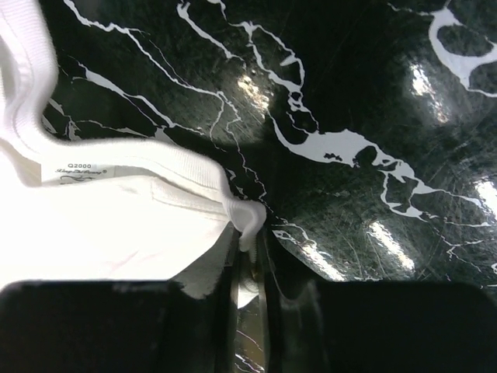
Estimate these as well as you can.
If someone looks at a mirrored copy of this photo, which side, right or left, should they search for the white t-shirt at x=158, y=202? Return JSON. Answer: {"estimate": "right"}
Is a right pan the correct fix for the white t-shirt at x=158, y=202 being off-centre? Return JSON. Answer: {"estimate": "no"}
